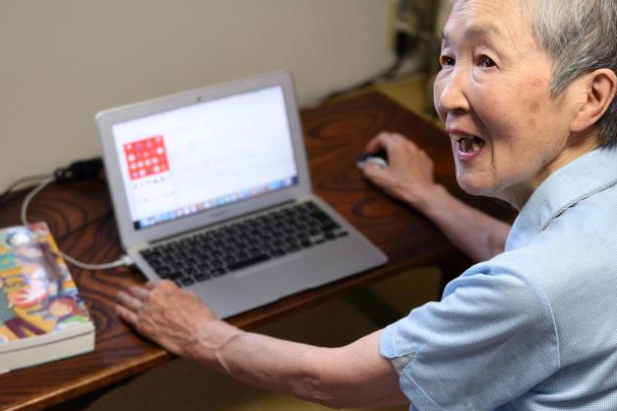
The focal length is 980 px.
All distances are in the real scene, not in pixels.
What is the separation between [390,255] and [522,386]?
0.70m

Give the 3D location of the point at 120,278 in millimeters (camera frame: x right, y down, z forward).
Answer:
(-319, 124, 1654)

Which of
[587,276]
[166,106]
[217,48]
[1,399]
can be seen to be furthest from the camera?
[217,48]

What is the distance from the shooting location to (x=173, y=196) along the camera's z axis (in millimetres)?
1737

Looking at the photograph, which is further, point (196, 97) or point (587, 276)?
point (196, 97)

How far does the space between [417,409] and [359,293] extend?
1286mm

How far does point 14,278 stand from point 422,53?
2.08 meters

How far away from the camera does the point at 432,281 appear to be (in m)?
2.53

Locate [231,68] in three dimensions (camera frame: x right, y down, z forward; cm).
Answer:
(-23, -41, 294)

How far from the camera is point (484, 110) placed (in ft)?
3.63

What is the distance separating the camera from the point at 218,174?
1.78 m

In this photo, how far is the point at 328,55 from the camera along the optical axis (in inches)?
124

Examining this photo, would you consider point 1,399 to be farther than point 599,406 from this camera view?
Yes

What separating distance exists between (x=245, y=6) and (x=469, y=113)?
182cm

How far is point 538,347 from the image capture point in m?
1.03

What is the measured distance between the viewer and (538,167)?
44.8 inches

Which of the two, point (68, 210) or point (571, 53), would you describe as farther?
point (68, 210)

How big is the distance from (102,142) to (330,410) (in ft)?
2.67

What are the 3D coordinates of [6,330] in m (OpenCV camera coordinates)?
(-0.45, 0.19, 1.45)

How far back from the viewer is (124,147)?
168cm

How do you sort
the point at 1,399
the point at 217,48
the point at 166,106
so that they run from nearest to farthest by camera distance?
the point at 1,399 → the point at 166,106 → the point at 217,48

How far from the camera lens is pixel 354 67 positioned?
3234 millimetres

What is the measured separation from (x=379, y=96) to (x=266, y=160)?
54 cm
